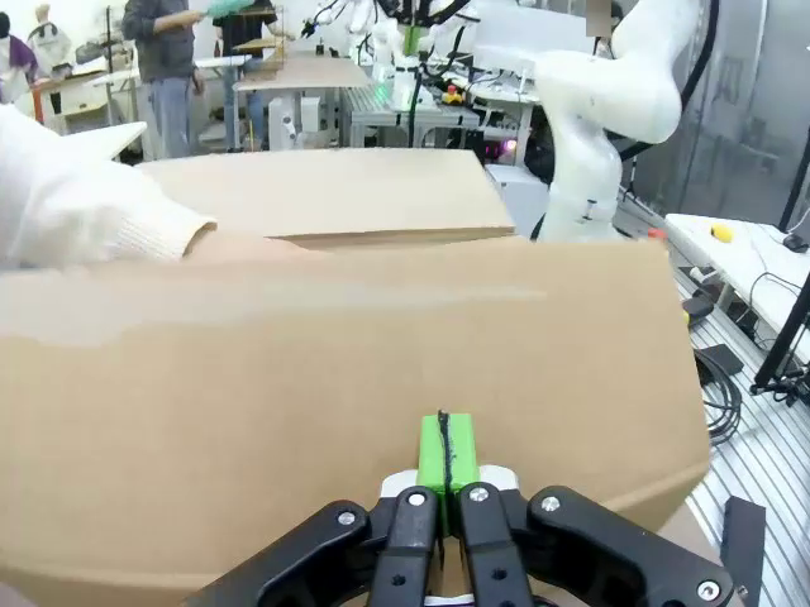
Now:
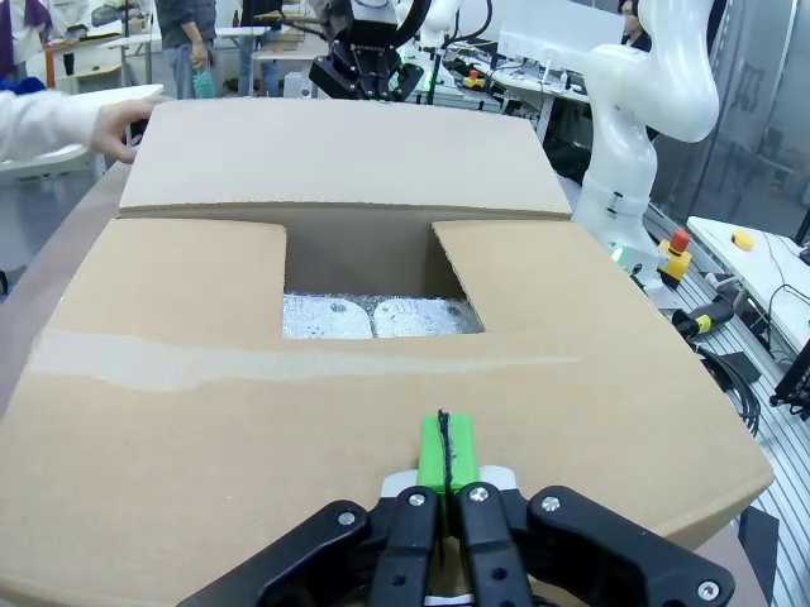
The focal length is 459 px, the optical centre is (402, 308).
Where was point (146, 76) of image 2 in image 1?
[132, 112]
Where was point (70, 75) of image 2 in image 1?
[58, 114]
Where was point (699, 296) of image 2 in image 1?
[679, 291]
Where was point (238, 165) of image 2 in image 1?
[204, 208]
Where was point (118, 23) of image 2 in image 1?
[101, 60]
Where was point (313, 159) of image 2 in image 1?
[271, 198]
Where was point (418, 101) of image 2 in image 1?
[397, 123]
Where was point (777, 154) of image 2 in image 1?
[762, 143]
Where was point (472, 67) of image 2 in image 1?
[450, 83]
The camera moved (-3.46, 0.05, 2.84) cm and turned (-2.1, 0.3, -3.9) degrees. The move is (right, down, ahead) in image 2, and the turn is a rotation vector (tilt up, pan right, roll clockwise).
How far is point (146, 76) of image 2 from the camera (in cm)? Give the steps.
Same point in image 1: (132, 112)
Lens distortion: too large to triangulate
Estimated depth ≈ 268.0 cm
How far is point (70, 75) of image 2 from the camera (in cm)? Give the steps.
Same point in image 1: (58, 114)
Lens distortion: too large to triangulate
Estimated depth ≈ 256.8 cm
